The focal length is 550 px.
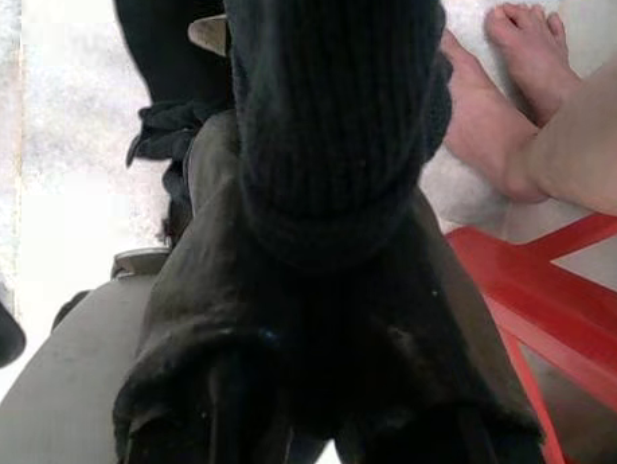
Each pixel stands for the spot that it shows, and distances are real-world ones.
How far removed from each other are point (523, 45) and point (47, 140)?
20.98 inches

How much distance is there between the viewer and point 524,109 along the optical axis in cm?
63.7

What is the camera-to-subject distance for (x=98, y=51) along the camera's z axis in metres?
0.573

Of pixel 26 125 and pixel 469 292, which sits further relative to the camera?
pixel 26 125

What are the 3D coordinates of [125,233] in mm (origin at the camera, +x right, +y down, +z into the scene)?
(-207, 2, 607)

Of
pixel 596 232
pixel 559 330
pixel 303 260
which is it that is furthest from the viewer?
pixel 596 232

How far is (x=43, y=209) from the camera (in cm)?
59.4

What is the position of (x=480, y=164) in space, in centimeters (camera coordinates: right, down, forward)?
(18.9, -7.4, 60.5)

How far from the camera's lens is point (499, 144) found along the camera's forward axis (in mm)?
575

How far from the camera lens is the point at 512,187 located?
57.9cm

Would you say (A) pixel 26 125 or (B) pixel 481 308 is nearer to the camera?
(B) pixel 481 308

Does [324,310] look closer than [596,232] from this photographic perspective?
Yes

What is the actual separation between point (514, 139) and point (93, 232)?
0.467 meters

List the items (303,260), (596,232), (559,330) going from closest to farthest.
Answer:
(303,260) → (559,330) → (596,232)

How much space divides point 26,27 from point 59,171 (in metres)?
0.158

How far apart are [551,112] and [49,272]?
0.584 meters

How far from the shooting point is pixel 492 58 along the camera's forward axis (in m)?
0.639

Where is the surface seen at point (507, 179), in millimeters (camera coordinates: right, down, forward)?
(209, -55, 579)

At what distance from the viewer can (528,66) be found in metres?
0.594

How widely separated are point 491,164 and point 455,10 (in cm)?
18.8

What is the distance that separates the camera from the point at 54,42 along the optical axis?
567 mm

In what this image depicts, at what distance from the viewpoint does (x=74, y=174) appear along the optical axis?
590 mm

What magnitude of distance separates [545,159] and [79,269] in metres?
0.498
